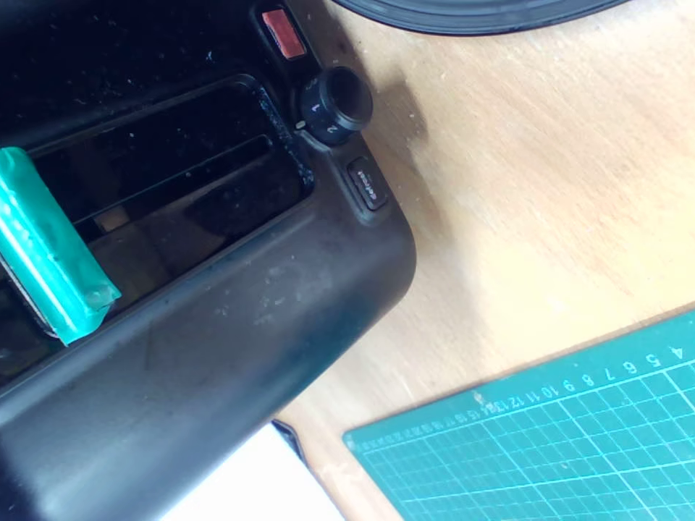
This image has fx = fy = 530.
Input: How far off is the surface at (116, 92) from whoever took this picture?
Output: 7.8 in
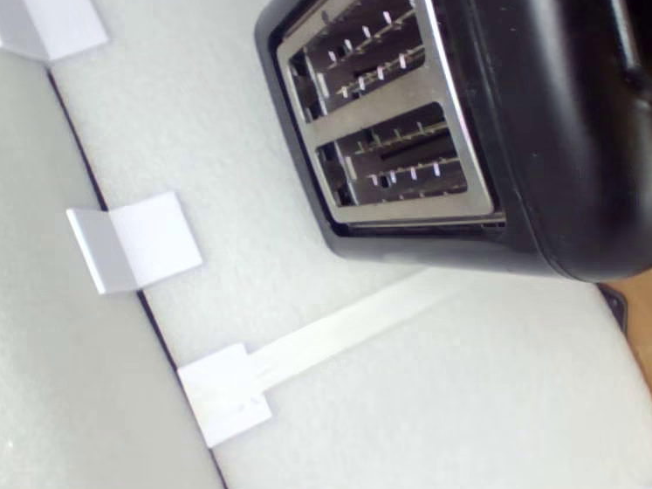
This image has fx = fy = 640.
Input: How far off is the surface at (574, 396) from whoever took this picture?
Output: 22.0 in
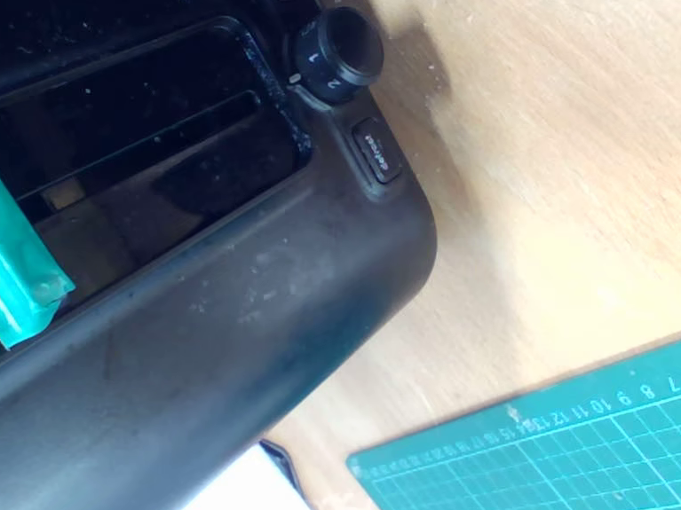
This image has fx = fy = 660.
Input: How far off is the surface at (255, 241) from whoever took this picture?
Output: 8.7 in
